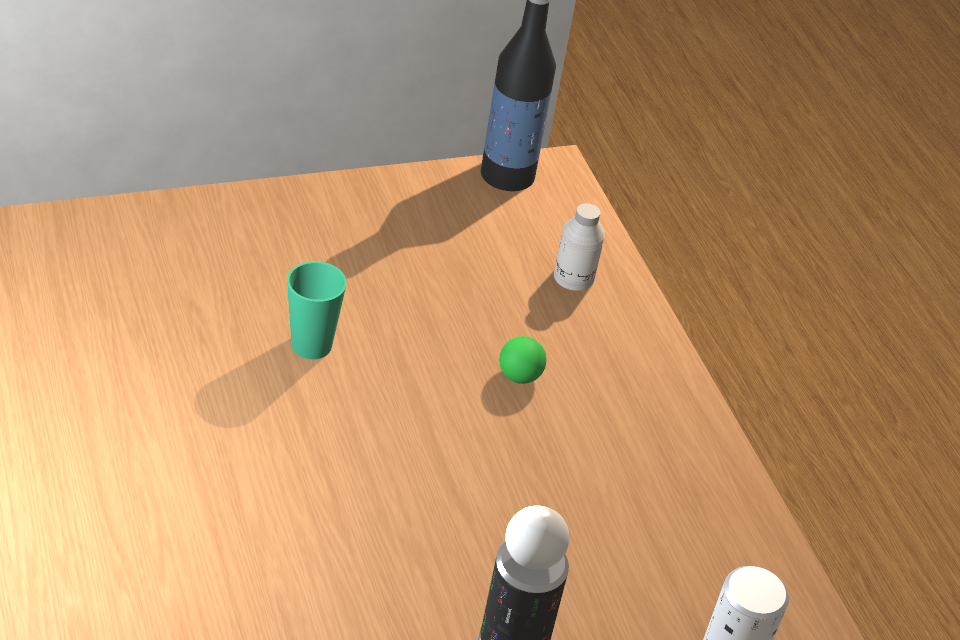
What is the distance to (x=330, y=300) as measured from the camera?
1911 millimetres

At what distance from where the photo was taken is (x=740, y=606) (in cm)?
163.9

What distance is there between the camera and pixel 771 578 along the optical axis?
1.669 metres

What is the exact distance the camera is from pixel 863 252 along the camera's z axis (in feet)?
11.841

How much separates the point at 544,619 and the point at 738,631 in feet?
0.829

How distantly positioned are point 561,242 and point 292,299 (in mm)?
377

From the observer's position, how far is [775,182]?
3.753 m

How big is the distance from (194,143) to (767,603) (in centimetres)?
106.4

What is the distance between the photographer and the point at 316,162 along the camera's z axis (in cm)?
237.3

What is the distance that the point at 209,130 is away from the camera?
227.3 centimetres

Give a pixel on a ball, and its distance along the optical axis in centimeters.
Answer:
(537, 537), 144.6 centimeters

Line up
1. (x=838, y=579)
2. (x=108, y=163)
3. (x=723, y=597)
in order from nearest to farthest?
1. (x=723, y=597)
2. (x=108, y=163)
3. (x=838, y=579)

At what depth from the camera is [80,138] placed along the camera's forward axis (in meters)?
2.213

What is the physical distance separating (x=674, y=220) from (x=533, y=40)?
1534mm

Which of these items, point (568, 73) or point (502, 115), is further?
point (568, 73)

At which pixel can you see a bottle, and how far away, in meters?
(580,249), 2.087 meters

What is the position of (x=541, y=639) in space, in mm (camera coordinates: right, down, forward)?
(57, 294, 1528)

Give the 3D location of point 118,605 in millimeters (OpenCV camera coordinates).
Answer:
(-368, 291, 1694)

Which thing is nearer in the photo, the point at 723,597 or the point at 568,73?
the point at 723,597
